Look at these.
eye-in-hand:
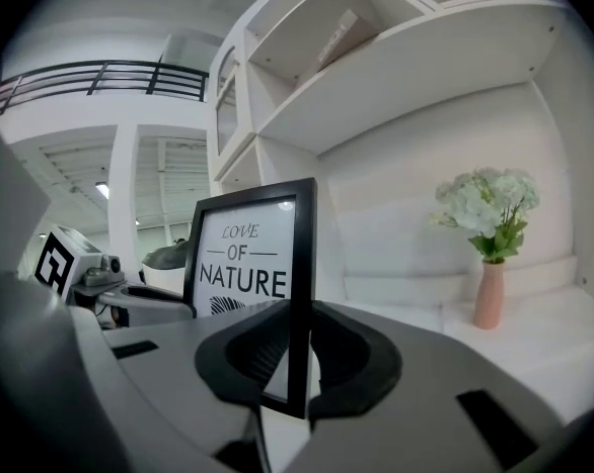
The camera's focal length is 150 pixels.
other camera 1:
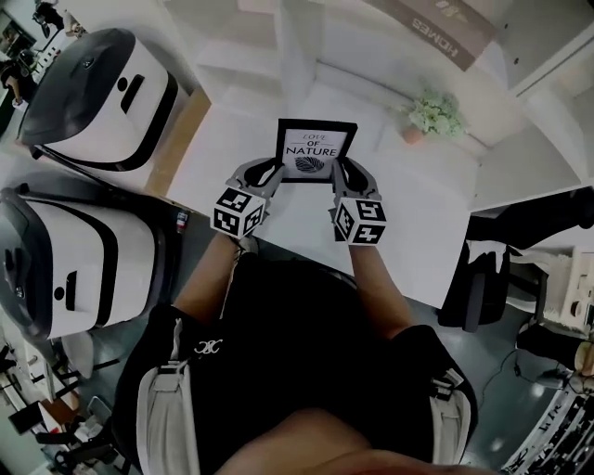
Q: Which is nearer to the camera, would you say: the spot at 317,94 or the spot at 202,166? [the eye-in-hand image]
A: The spot at 317,94.
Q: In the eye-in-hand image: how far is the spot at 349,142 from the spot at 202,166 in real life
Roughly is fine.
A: Around 3031 mm.
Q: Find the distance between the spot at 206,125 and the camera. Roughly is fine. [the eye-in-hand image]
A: Around 1439 mm.
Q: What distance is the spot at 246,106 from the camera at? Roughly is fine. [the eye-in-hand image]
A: Around 306 mm.
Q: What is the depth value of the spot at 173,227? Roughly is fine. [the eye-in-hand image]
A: Around 3921 mm.
